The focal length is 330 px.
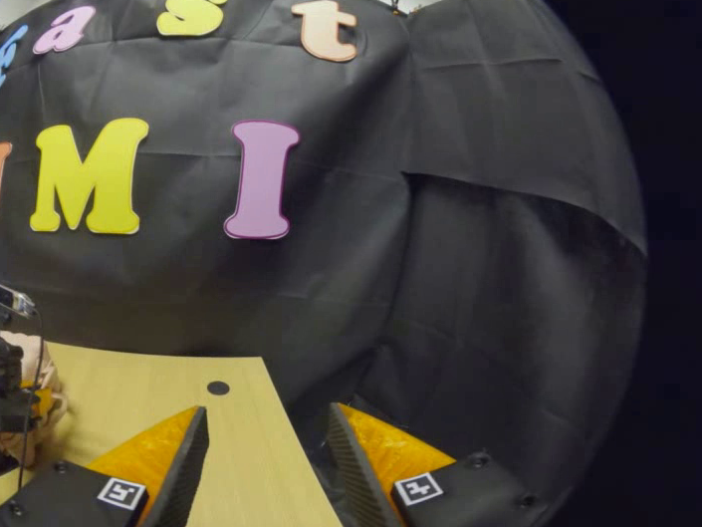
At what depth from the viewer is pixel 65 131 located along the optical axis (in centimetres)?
52.4

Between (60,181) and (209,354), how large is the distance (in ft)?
2.249

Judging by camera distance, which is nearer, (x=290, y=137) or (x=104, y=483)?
(x=104, y=483)

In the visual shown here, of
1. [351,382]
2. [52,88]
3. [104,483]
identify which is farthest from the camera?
[351,382]

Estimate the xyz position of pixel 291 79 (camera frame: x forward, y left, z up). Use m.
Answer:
(0.757, 0.119, 0.575)

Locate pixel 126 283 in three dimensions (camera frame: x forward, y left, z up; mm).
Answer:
(680, 555, -46)

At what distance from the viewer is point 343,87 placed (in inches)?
32.23

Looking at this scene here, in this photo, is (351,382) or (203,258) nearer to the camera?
(203,258)

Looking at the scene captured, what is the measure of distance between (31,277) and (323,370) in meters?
0.942

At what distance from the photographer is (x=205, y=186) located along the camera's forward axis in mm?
720

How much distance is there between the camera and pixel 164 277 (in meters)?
0.723

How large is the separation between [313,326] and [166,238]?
49.7 cm

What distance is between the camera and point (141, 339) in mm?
726

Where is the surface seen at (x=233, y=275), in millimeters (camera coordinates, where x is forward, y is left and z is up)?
(805, 300, -32)

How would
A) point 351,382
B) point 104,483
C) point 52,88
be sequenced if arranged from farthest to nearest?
point 351,382, point 52,88, point 104,483

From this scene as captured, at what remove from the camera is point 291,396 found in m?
0.964

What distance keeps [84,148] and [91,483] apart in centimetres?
87.0

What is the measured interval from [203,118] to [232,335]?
0.666m

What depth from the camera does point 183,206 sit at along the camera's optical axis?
70.8 cm

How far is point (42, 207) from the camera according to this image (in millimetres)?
538

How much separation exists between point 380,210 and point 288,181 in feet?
0.962

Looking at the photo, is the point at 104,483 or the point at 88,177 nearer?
the point at 104,483

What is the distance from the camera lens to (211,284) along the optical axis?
78.4 cm
